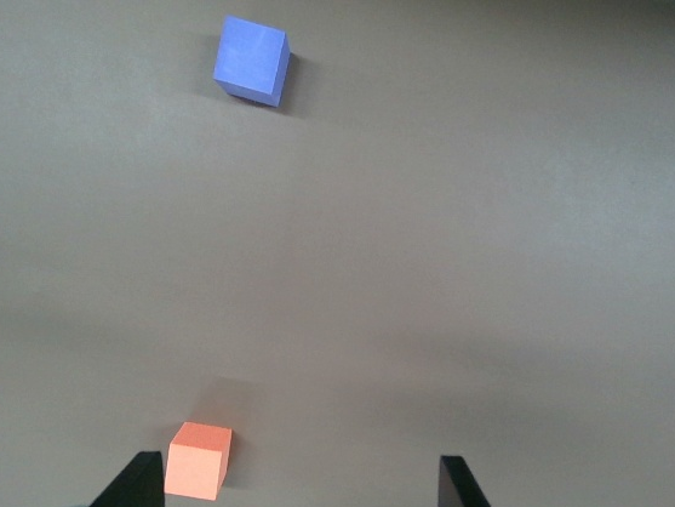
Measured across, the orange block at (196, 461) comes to 0.066 m.
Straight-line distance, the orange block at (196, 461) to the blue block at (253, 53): 0.441 m.
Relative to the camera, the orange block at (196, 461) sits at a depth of 0.535 m.
